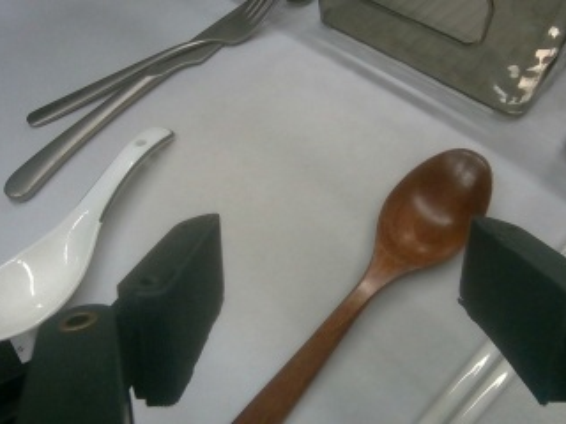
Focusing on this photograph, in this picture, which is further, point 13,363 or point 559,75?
point 559,75

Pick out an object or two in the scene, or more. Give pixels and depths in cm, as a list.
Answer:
- white ceramic spoon (48, 274): 18.2 cm
- brown wooden spoon (411, 230): 16.5 cm

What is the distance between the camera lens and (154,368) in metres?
0.069

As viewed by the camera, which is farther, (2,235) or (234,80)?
(234,80)

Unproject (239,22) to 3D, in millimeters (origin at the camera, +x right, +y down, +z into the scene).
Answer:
(-30, -135, 274)

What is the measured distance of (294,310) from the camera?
0.557ft

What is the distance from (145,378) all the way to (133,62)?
252mm

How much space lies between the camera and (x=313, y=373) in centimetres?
15.0

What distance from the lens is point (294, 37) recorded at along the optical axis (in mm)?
261

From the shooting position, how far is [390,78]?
0.231 meters

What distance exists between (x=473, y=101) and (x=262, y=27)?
15.2 cm

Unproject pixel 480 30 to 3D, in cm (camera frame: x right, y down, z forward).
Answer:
(9.6, -8.8, 18.0)

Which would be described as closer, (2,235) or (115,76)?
(2,235)

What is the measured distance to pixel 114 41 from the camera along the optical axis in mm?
284

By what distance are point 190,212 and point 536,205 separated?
17.2 cm

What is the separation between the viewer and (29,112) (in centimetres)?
25.8

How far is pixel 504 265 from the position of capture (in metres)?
0.078

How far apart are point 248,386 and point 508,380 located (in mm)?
103
